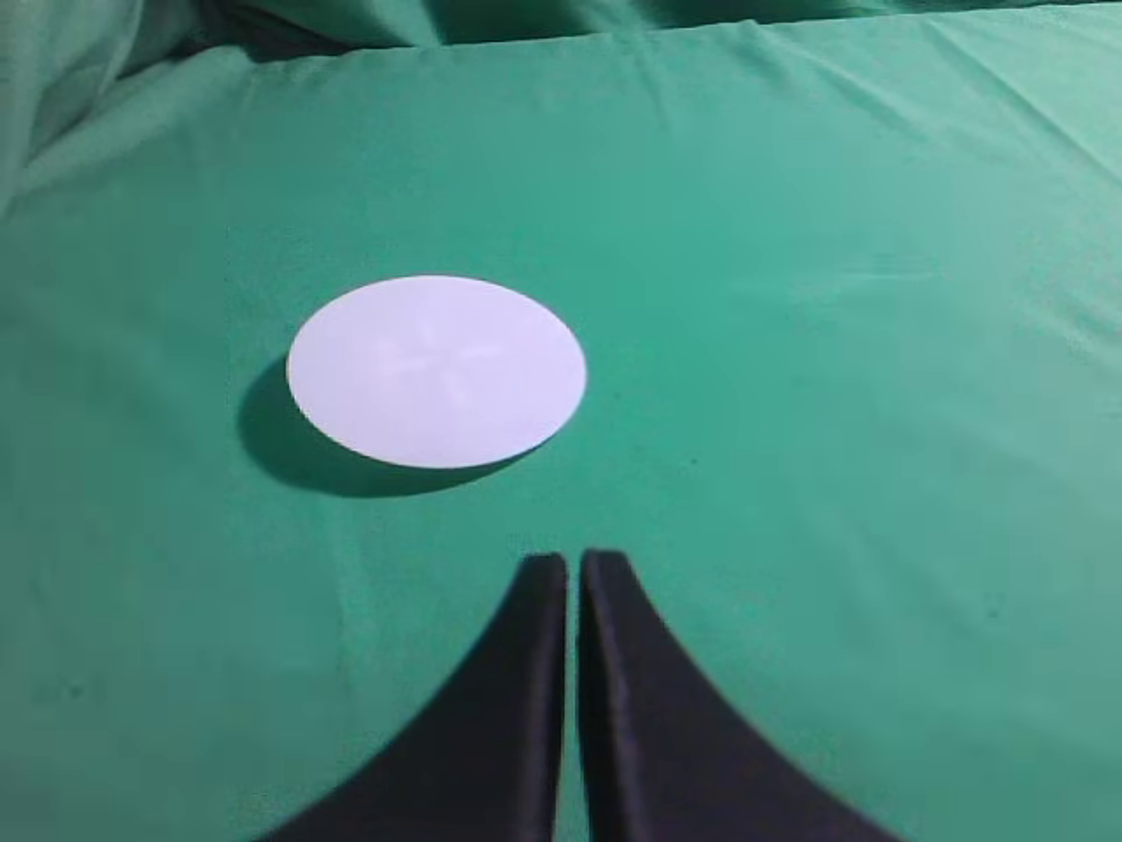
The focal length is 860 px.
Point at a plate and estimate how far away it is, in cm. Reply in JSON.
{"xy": [435, 372], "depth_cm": 34.5}
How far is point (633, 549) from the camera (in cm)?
28.3
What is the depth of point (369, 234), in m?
0.45
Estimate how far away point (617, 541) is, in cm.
28.6
